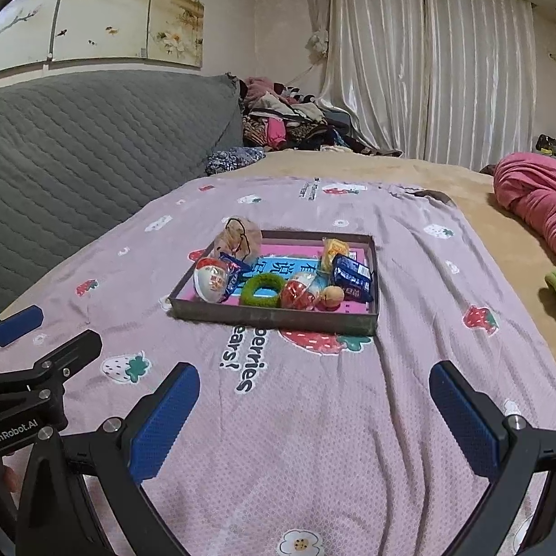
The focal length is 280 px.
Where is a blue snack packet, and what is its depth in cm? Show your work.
Location: (353, 276)
Edge pixels: (332, 269), (370, 288)
Size in pixels = √((370 - 332)² + (288 - 269)²) = 42 px
Actual size ≈ 6.2 cm
Depth = focal length × actual size / size in pixels = 280 × 6.2 / 42 = 41.3 cm
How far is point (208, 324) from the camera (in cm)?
37.9
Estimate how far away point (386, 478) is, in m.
0.192
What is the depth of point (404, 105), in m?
2.131
